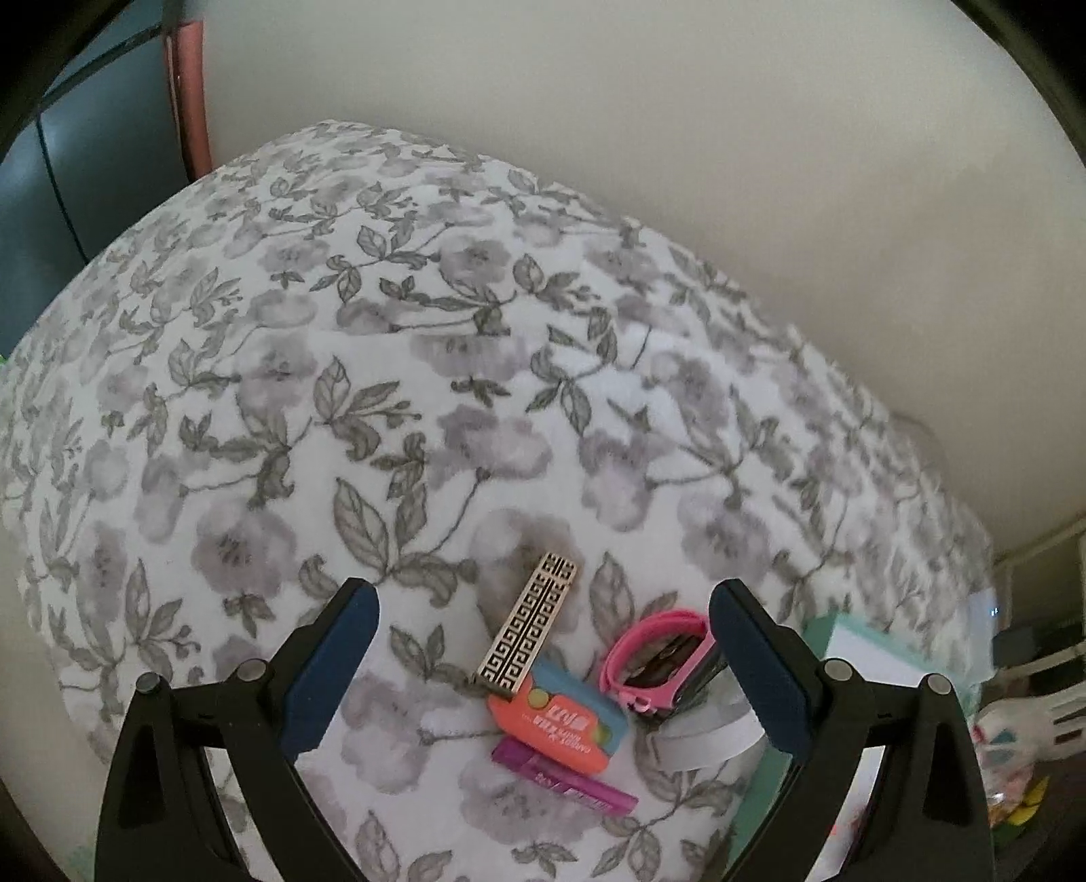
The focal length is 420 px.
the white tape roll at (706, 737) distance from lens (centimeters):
16
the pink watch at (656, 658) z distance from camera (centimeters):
21
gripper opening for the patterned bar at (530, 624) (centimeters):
2
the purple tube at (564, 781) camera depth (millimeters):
161
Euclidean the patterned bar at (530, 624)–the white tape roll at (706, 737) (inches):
4
